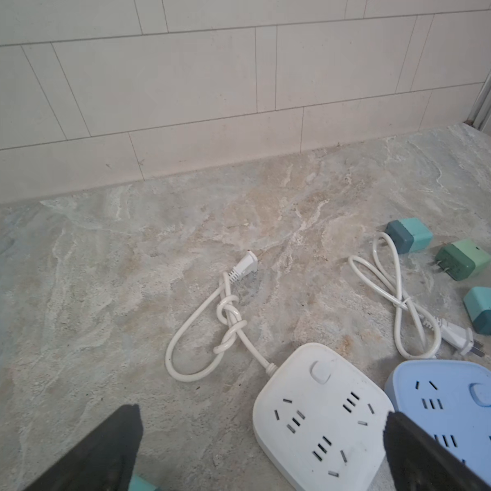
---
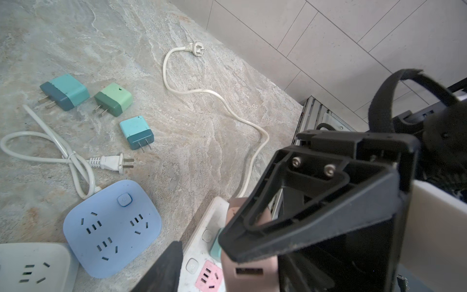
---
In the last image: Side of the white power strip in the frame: left.
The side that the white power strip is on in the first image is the right.
